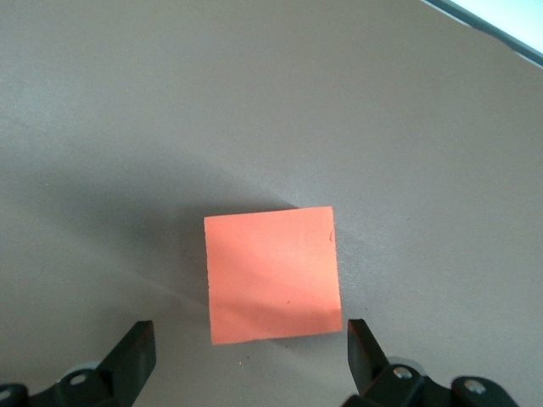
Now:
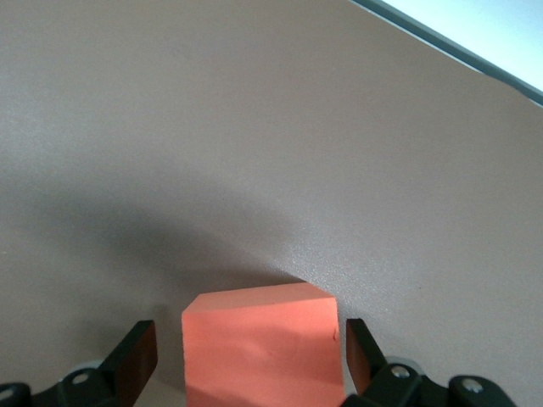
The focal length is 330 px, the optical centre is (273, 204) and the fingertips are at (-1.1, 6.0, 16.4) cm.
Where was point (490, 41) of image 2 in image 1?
out of view
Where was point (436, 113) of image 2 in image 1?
[427, 64]
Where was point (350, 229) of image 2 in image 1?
[347, 167]
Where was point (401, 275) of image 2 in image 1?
[392, 208]
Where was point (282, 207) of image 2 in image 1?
[286, 147]
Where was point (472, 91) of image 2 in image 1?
[460, 43]
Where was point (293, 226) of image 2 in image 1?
[296, 164]
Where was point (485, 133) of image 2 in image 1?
[472, 82]
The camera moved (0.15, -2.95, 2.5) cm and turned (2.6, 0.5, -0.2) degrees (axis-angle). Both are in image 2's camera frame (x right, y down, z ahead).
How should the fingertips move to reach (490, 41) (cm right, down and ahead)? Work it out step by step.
Same point in image 1: out of view, so can't triangulate
Depth ≈ 22.2 cm
Right of the camera ≈ 14.8 cm
Down from the camera ≈ -11.1 cm
From the fingertips = (right, down, depth) - fingertips = (14.8, -11.1, 22.2) - (-1.1, 6.0, 16.4) = (15.9, -17.1, 5.8) cm
Between the fingers? no
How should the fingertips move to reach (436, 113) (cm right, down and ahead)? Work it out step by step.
Same point in image 1: (427, 64)
Lens distortion: small
Without the rotation = (427, 64) rotated by (-2.6, -0.5, 0.2) degrees = (421, 82)
Disparity in y = 82 - 113 = -31 px
Pixels from centre = 82 - 204 = -122 px
Depth = (focal length · move down - pixels from centre · move ahead) / disparity = (330 · (-2.95) - (-122) · 2.5) / (-31) = (-973.5 - (-305)) / (-31) = -668.5 / (-31) = 21.6 cm
Right of the camera ≈ 10.8 cm
Down from the camera ≈ -6.1 cm
From the fingertips = (right, down, depth) - fingertips = (10.8, -6.1, 21.6) - (-1.1, 6.0, 16.4) = (11.9, -12.1, 5.2) cm
Between the fingers? no
